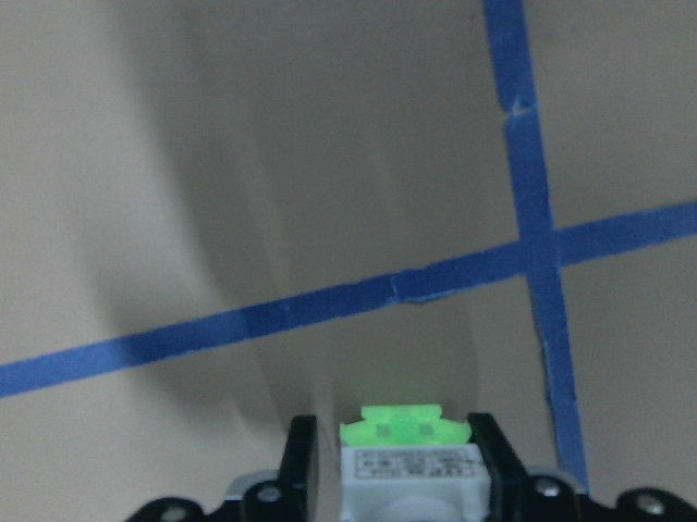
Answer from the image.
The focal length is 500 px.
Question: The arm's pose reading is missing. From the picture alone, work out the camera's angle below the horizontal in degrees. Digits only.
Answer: 76

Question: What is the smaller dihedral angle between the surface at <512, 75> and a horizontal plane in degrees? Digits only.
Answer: 0

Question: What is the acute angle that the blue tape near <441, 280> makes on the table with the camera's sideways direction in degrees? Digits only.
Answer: 15

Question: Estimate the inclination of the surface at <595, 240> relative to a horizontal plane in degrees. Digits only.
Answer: 0

